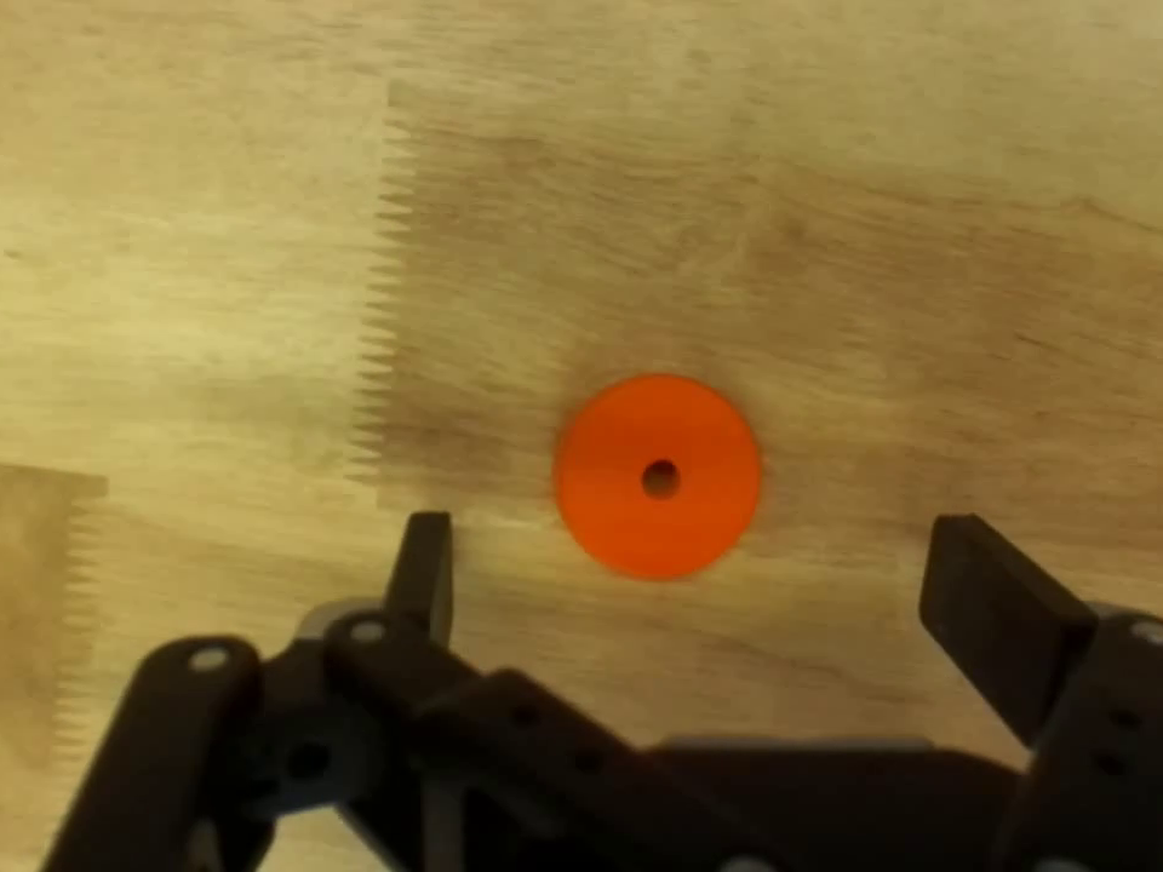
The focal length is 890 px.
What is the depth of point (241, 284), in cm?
15.8
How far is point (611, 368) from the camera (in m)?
0.16
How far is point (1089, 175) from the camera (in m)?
0.16
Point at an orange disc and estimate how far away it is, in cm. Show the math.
Location: (659, 452)
Opposite edges: (585, 549), (729, 405)
Apparent size = sqrt((729 - 585)**2 + (549 - 405)**2) = 204 px
True size ~ 3.6 cm
Depth = focal length * true size / apparent size = 890 * 3.6 / 204 = 15.7 cm
